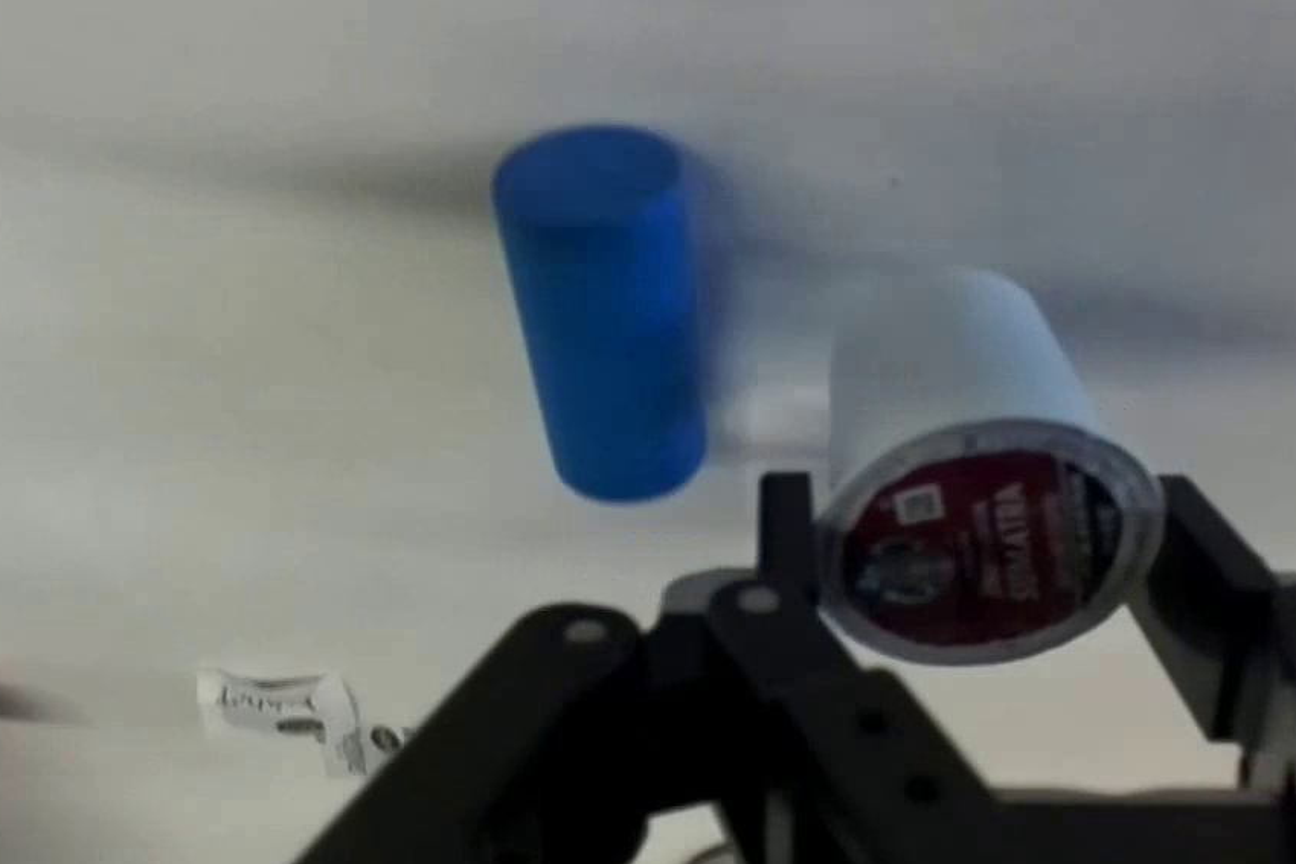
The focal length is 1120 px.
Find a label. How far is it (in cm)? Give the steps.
Pixel: (978, 546)
Edges: (839, 568), (1122, 530)
Apparent size = √((1122 − 839)² + (568 − 530)²) = 286 px
True size ≈ 3.9 cm
Distance from the camera = focal length × true size / apparent size = 1120 × 3.9 / 286 = 15.3 cm
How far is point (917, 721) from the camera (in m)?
0.10
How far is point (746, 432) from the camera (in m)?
0.24
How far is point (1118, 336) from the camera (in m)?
0.22
